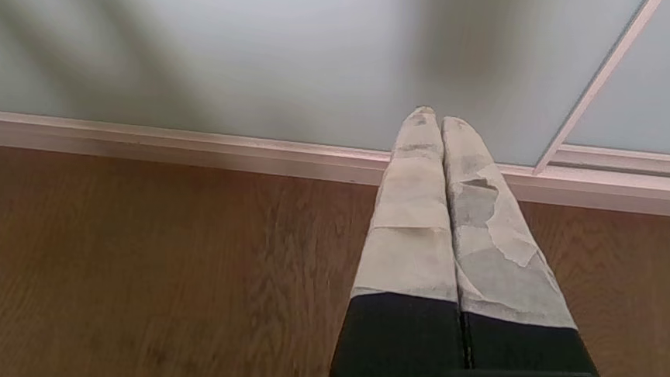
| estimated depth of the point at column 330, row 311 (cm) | 69 |
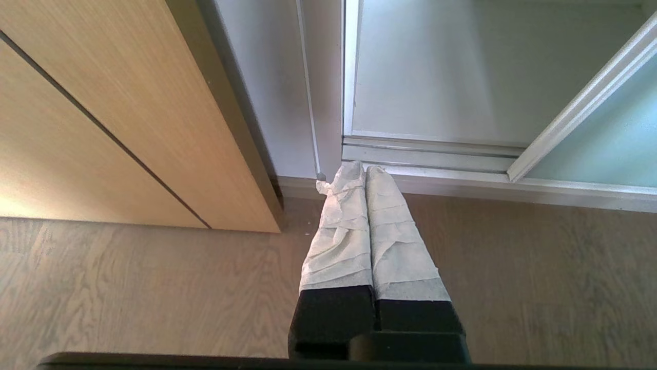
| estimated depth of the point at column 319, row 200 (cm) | 75 |
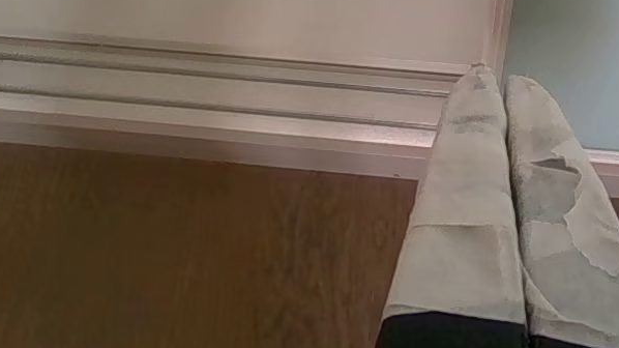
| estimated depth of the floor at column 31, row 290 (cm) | 76 |
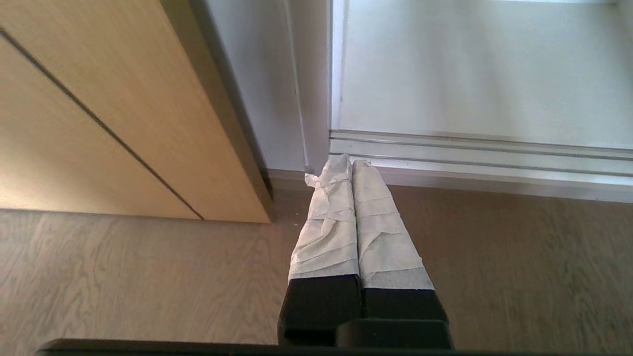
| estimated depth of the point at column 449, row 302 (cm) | 65 |
